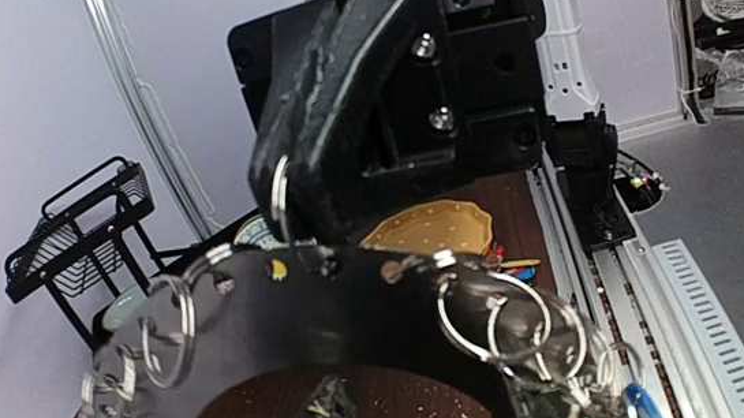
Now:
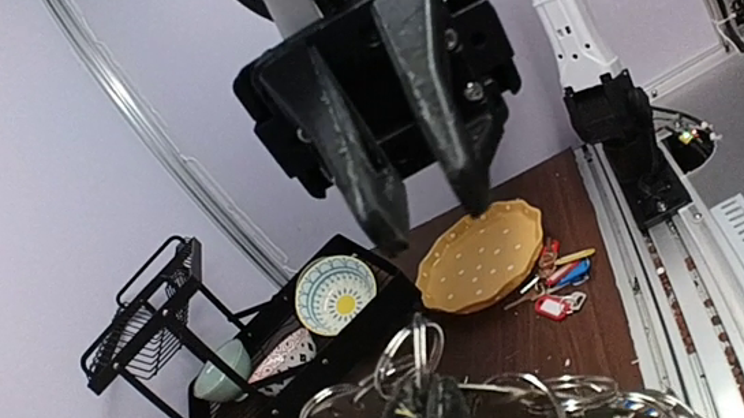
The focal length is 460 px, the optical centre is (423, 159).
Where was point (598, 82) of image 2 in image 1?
[581, 118]
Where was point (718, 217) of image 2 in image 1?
[659, 255]
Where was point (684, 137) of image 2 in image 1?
[635, 181]
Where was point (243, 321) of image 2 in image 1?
[164, 262]
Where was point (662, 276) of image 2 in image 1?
[602, 295]
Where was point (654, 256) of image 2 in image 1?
[595, 276]
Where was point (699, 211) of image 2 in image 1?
[642, 246]
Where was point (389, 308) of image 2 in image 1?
hidden
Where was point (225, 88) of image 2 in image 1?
[205, 23]
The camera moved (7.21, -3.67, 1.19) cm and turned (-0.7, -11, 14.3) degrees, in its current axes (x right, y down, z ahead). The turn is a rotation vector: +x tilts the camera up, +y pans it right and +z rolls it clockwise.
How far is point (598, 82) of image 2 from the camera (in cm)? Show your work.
Same point in image 1: (581, 118)
Lens distortion: too large to triangulate
Depth by eye ≈ 45.9 cm
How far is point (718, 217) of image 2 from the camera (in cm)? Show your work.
Same point in image 1: (659, 255)
Lens distortion: too large to triangulate
Depth by eye ≈ 40.5 cm
